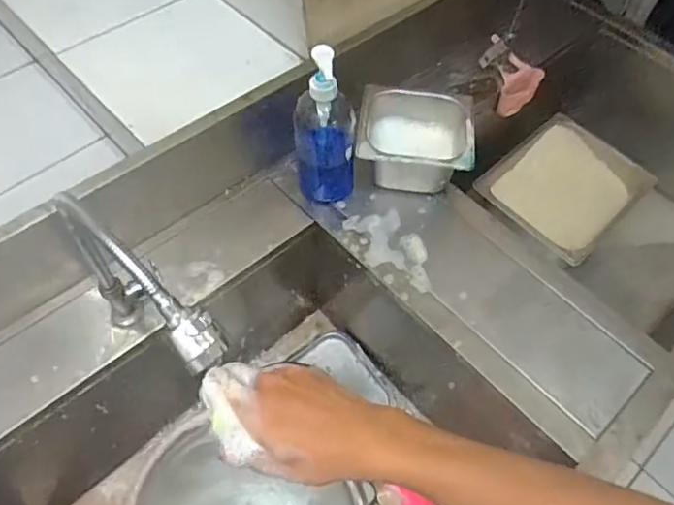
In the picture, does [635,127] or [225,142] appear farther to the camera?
[635,127]

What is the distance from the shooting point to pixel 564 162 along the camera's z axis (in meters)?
1.321

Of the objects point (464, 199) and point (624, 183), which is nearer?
point (464, 199)

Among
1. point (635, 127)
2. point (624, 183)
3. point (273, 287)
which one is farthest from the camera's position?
point (635, 127)

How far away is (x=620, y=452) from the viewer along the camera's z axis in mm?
682

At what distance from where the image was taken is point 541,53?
4.354ft

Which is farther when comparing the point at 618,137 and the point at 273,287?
the point at 618,137

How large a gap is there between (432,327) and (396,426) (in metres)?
0.393

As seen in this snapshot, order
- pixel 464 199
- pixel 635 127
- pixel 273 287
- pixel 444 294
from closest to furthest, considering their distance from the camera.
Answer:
pixel 444 294 → pixel 464 199 → pixel 273 287 → pixel 635 127

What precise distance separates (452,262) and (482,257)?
0.047 meters

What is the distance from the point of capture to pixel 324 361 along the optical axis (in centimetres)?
105.1

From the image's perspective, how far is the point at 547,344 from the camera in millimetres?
762

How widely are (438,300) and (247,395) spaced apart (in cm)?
45.8

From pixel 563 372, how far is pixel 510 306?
0.118 metres

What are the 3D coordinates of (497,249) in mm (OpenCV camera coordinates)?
(251, -5, 851)

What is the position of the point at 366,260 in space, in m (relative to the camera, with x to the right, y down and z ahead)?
(0.046, 0.012, 0.851)

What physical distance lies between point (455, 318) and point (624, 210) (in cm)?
79.2

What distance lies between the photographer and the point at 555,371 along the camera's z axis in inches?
29.32

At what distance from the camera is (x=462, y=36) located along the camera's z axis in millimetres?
1124

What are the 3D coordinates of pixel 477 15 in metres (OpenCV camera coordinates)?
(0.283, -0.475, 1.100)

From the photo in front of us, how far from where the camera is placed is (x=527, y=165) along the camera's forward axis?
4.489 feet

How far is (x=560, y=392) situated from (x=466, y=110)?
1.533 feet

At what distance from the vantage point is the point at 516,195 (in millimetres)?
1399
